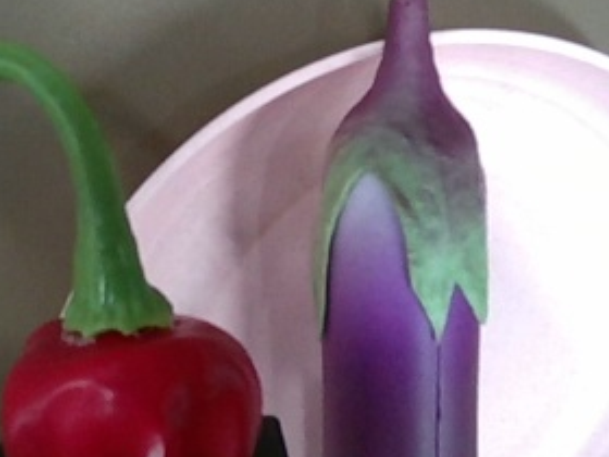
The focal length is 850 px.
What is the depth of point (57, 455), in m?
0.120
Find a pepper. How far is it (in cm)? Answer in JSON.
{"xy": [131, 399], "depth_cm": 11.9}
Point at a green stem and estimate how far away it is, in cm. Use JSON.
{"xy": [112, 294], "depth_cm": 13.1}
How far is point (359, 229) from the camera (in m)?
0.172
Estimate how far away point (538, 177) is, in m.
0.230
